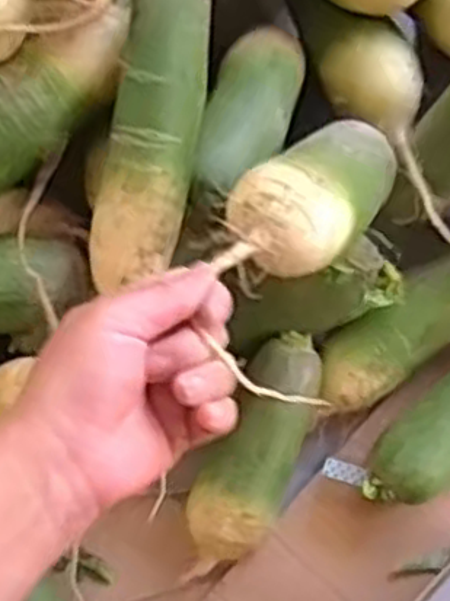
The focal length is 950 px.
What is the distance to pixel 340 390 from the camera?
598mm

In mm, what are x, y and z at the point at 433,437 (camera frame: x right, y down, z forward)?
(128, 84, 575)

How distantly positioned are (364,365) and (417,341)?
0.04 meters

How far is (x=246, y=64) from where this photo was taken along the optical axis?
0.59m

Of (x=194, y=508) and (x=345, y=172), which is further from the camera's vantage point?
(x=194, y=508)

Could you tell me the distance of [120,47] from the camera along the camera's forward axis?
52.7 cm

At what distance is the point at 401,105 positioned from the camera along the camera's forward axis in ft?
2.00

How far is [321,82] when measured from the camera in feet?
2.06

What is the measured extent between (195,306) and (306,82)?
270mm

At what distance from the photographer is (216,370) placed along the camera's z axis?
0.41 metres

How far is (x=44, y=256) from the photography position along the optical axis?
21.11 inches

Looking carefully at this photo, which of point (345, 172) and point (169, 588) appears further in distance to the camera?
point (169, 588)

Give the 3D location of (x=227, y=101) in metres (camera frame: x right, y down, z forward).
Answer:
(0.002, -0.114, 0.571)

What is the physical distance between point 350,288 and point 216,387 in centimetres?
19.1

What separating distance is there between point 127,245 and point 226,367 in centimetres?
12.0

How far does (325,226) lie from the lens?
478 mm

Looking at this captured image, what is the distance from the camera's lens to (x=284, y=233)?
47.6cm

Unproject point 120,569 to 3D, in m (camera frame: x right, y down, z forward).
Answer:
(-0.068, 0.174, 0.600)

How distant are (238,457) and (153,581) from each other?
4.05 inches

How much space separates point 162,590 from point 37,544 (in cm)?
24.1
